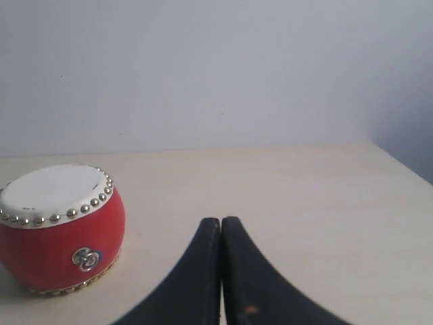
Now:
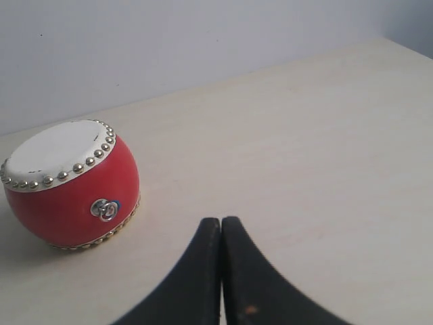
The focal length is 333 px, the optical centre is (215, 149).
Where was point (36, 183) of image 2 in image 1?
[26, 221]
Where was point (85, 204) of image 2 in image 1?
[69, 250]
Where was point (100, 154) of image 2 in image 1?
[96, 203]
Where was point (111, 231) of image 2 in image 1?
[85, 282]
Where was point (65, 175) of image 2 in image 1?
[57, 217]
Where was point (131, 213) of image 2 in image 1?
[109, 266]
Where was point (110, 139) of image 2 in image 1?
[108, 189]
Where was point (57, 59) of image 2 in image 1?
[70, 99]
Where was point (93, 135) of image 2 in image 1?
[93, 183]
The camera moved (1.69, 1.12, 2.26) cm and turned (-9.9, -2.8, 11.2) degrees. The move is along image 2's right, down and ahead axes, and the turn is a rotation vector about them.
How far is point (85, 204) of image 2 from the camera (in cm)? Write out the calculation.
Same point in image 1: (69, 250)
Lens distortion: small
Without the rotation = (69, 250) rotated by (9.9, 2.8, -11.2) degrees = (109, 212)
Shift in x = 109 - 85 = 24 px
Pixels from centre = 109 - 215 = -106 px
Depth = (focal length · move right - pixels from centre · move ahead) / shift = (333 · 1.69 - (-106) · 2.26) / 24 = (562.77 - (-239.56)) / 24 = 802.33 / 24 = 33.4 cm
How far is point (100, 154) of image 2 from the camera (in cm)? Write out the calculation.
Same point in image 1: (96, 203)
Lens distortion: small
Without the rotation = (96, 203) rotated by (9.9, 2.8, -11.2) degrees = (123, 165)
Shift in x = 123 - 100 = 23 px
Pixels from centre = 123 - 215 = -92 px
Depth = (focal length · move right - pixels from centre · move ahead) / shift = (333 · 1.69 - (-92) · 2.26) / 23 = (562.77 - (-207.92)) / 23 = 770.69 / 23 = 33.5 cm
